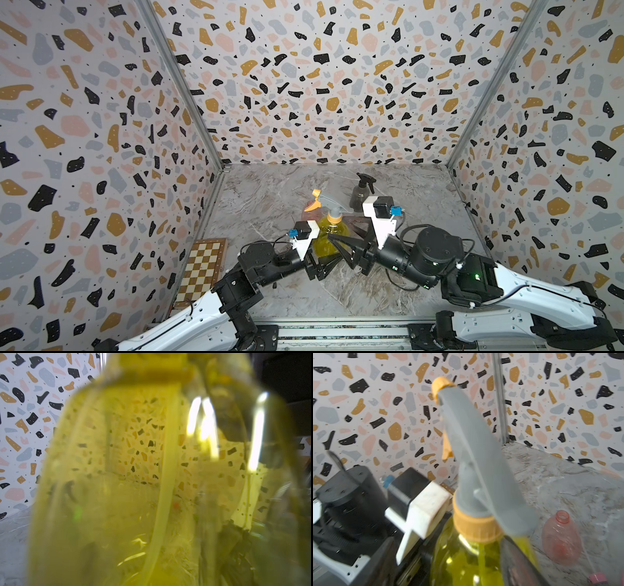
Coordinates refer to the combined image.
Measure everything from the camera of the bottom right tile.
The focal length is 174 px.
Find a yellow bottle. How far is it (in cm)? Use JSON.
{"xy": [467, 569], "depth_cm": 10.3}
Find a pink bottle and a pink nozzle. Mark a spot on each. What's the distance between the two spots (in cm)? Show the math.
Pink bottle: pixel (560, 540), depth: about 42.1 cm
Pink nozzle: pixel (598, 578), depth: about 38.6 cm
Offset across the image: about 8.8 cm
Depth offset = 42.1 - 38.6 = 3.5 cm
Straight-line distance = sqrt(offset across the image^2 + depth offset^2) = sqrt(8.8^2 + 3.5^2) = 9.5 cm
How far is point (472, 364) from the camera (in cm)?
76.2
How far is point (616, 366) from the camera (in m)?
0.496
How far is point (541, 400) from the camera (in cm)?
72.8
